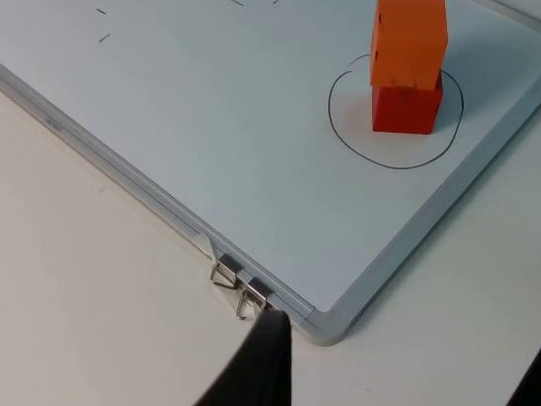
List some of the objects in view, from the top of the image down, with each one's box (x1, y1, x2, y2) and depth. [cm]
1. orange cube: [372, 73, 443, 135], 48.3 cm
2. metal binder clip: [210, 254, 241, 290], 43.0 cm
3. metal binder clip: [236, 278, 272, 320], 42.0 cm

